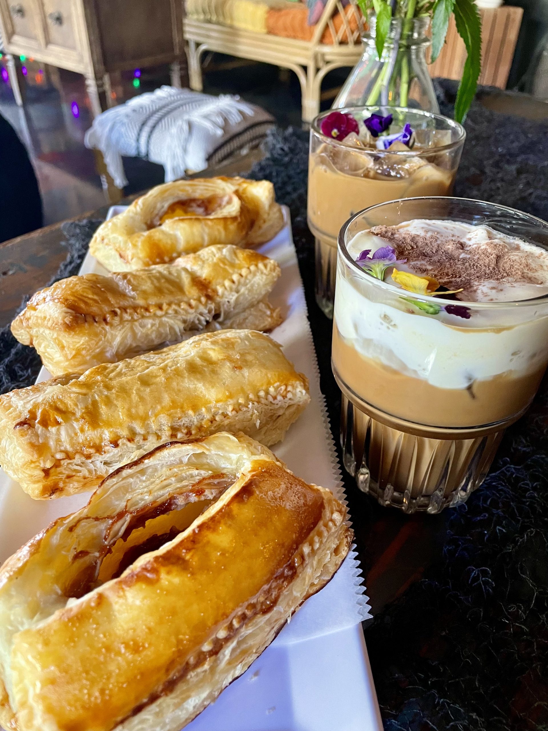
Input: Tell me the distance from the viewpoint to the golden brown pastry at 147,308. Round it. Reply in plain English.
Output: Roughly 39 cm from the viewpoint.
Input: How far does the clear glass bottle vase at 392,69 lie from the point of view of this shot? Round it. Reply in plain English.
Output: The depth is 47 cm.
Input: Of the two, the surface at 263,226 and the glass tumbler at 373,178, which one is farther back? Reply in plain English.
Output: I'd go with the surface at 263,226.
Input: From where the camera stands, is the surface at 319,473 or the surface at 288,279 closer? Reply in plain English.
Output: Going with the surface at 319,473.
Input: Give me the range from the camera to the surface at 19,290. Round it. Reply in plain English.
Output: I'd estimate 47 cm.
